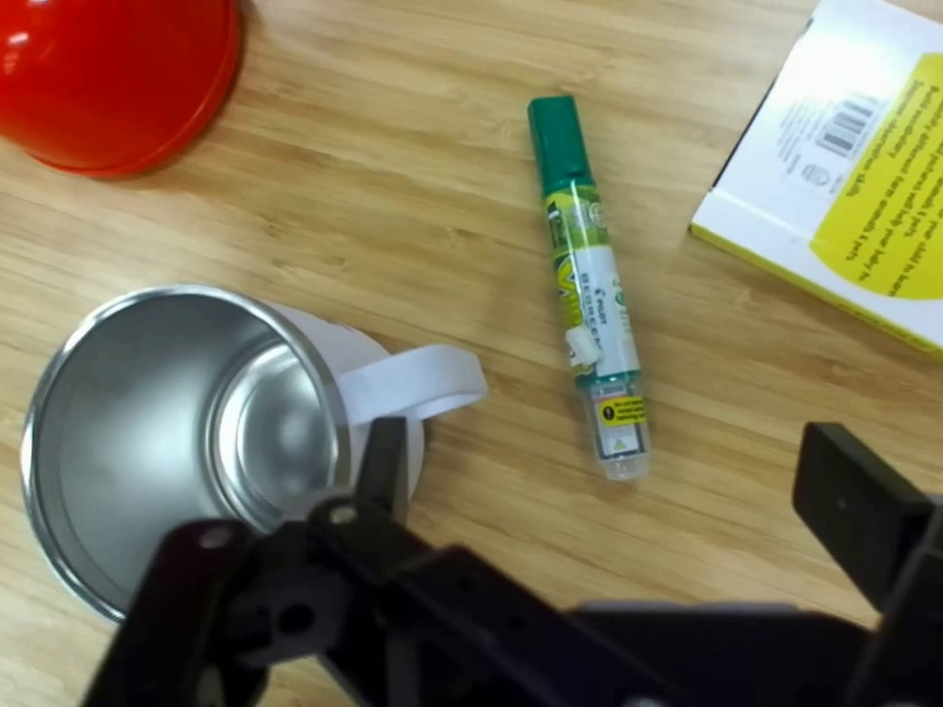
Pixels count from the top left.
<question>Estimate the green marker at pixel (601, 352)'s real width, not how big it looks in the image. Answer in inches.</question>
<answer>Around 0.8 inches, I'd say.</answer>
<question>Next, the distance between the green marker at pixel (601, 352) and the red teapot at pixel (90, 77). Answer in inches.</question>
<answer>Looks like 7.6 inches.</answer>
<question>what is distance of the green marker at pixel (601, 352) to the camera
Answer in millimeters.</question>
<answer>Close to 238 millimeters.</answer>
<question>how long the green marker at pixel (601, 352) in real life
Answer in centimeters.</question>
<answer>Probably 13.6 centimeters.</answer>
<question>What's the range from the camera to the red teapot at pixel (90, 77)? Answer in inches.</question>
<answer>The red teapot at pixel (90, 77) sits about 9.4 inches away.</answer>
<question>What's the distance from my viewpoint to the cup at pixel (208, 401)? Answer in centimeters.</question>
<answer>That's 27.0 centimeters.</answer>
